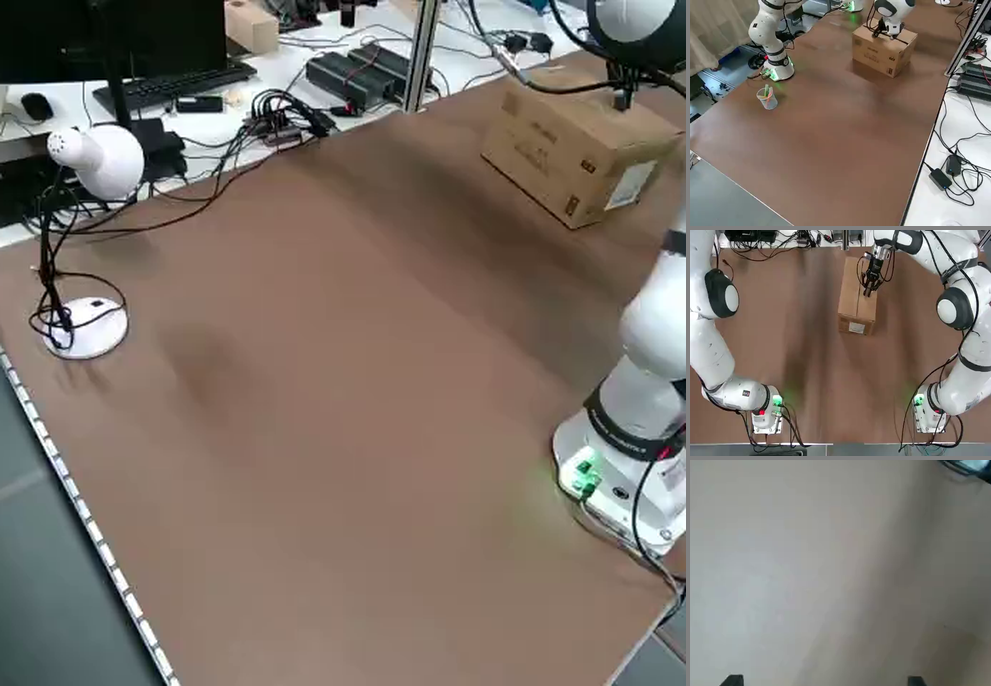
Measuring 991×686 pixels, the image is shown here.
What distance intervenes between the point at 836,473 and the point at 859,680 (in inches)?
16.85

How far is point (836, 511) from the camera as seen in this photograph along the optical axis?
556 millimetres

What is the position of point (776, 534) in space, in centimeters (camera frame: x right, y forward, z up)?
(-12.6, 55.4, 7.5)

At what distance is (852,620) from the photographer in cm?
57.2

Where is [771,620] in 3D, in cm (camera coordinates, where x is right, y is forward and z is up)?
(-14.2, 56.5, -9.8)

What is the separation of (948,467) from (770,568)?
1.336ft

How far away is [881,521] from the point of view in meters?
0.561

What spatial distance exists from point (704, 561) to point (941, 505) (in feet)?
1.592

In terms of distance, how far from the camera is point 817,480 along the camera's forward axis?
21.68 inches

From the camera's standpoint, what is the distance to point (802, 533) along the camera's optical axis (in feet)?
1.824

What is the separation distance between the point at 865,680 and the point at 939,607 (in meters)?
0.220

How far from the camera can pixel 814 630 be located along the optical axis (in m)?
0.570

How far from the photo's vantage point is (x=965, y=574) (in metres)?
0.575

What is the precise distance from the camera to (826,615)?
22.41 inches

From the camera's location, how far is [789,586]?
22.13 inches

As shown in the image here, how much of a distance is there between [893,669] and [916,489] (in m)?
0.374

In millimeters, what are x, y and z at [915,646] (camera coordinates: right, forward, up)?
(160, 581, -158)

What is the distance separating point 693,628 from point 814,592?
26.0cm
